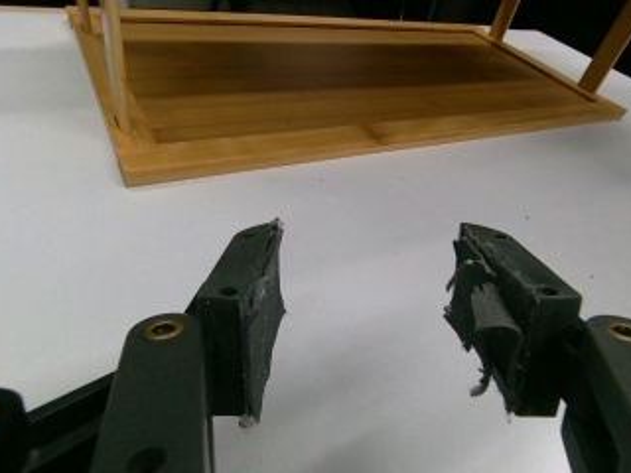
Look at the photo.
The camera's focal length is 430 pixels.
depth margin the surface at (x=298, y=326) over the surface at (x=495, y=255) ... 8 cm
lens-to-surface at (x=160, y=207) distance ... 20 cm
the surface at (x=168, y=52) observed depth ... 32 cm
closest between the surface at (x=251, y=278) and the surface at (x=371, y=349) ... the surface at (x=251, y=278)
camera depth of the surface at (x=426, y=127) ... 30 cm
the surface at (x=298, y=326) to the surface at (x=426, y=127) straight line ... 19 cm
